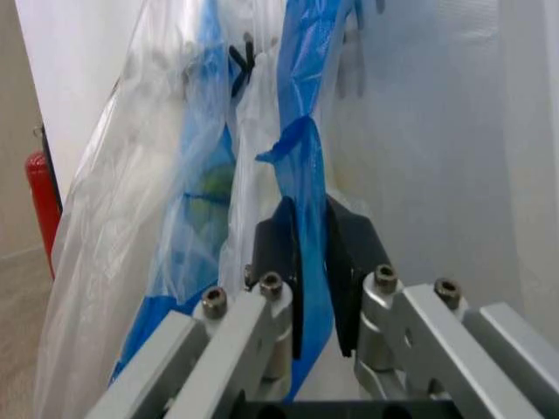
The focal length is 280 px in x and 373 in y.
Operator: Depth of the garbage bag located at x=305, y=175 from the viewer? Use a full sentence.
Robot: In this image, the depth of the garbage bag located at x=305, y=175 is roughly 5 in.
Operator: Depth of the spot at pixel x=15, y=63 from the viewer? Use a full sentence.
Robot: In this image, the depth of the spot at pixel x=15, y=63 is roughly 63 in.
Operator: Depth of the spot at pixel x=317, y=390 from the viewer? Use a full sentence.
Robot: In this image, the depth of the spot at pixel x=317, y=390 is roughly 8 in.
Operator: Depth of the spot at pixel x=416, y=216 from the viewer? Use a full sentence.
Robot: In this image, the depth of the spot at pixel x=416, y=216 is roughly 6 in.
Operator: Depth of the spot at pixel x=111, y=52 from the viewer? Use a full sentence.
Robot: In this image, the depth of the spot at pixel x=111, y=52 is roughly 17 in.
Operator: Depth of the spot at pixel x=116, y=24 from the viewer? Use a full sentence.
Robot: In this image, the depth of the spot at pixel x=116, y=24 is roughly 16 in.
